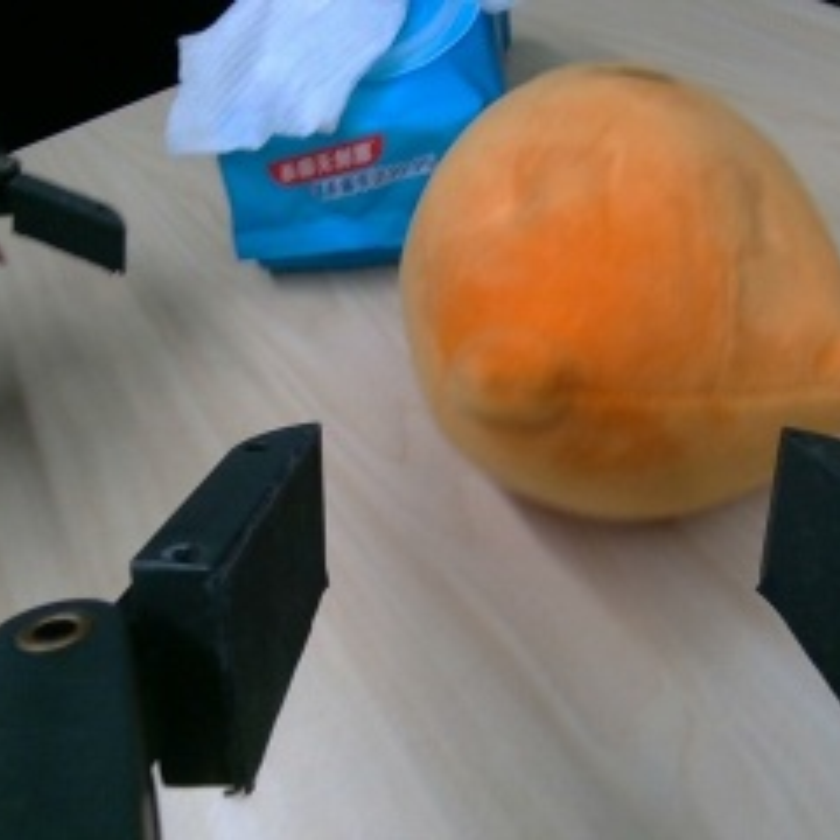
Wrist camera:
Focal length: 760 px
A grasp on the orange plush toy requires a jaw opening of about 11cm.
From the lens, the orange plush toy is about 17cm away.
